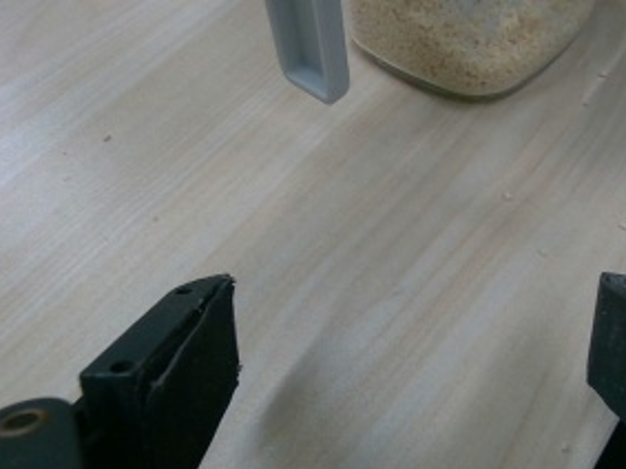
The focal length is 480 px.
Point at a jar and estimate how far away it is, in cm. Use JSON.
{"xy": [465, 47], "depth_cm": 14.0}
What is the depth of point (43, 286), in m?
0.14
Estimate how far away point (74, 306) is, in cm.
13.3
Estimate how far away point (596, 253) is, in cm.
12.6
